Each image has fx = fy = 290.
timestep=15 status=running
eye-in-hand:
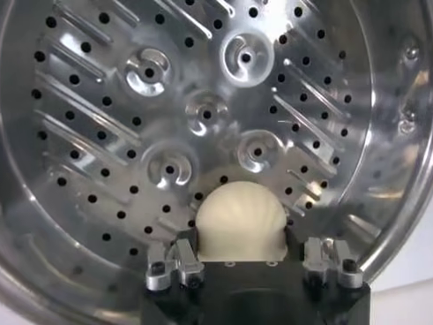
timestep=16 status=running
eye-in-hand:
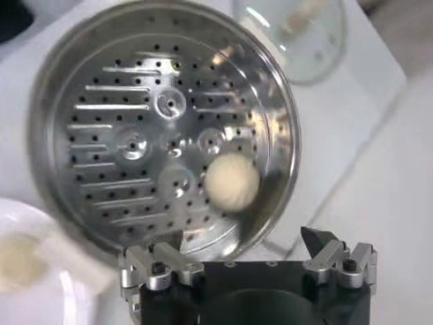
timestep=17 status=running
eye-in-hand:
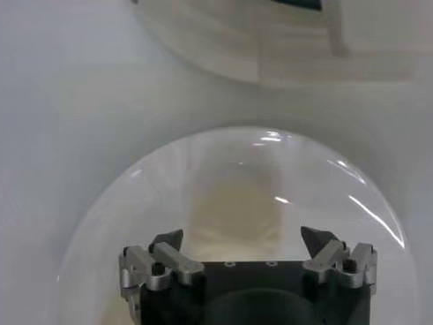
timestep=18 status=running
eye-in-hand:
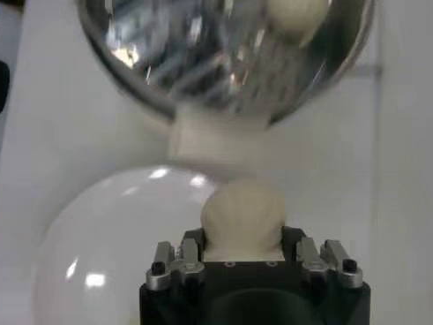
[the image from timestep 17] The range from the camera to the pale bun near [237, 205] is 26.0 cm.
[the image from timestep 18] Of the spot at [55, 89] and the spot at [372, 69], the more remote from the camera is the spot at [372, 69].
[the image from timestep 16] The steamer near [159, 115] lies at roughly 37.9 cm from the camera.
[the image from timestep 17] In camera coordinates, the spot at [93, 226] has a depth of 24.0 cm.
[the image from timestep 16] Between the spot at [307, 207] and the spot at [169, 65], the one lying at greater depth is the spot at [307, 207].
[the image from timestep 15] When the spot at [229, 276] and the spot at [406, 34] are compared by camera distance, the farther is the spot at [406, 34].
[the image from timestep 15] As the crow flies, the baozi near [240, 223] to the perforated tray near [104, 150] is 11.6 cm.
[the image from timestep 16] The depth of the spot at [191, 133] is 39.3 cm.
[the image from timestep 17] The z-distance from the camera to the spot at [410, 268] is 25.6 cm.
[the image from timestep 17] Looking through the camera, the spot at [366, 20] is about 27.9 cm away.
